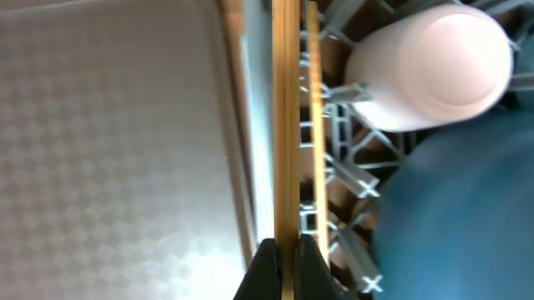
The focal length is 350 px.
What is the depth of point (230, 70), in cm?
26.9
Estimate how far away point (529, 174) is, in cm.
17.8
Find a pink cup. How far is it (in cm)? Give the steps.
Position in the image: (429, 49)
Edge pixels: (411, 15), (448, 124)
Size in pixels = √((448 - 411)² + (124 - 15)²) = 115 px
Physical size ≈ 5.7 cm
Depth = focal length × physical size / size in pixels = 350 × 5.7 / 115 = 17.3 cm
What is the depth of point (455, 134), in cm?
21.5
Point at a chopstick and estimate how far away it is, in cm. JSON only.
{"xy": [285, 87], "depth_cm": 8.8}
